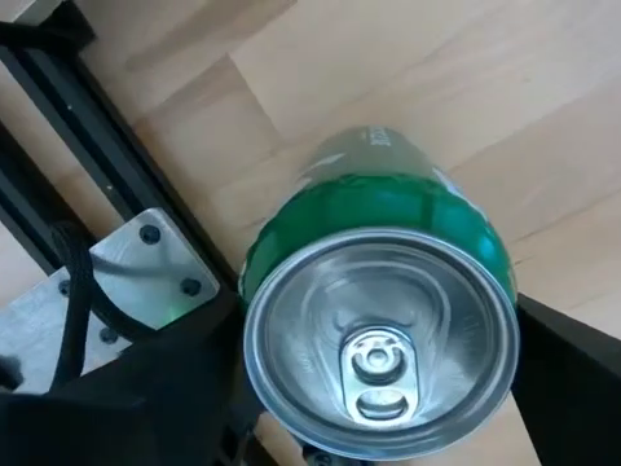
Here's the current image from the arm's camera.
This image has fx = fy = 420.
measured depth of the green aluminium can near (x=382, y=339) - 8.1 centimetres
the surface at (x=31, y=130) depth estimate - 20.5 centimetres
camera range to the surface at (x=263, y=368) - 8.8 centimetres
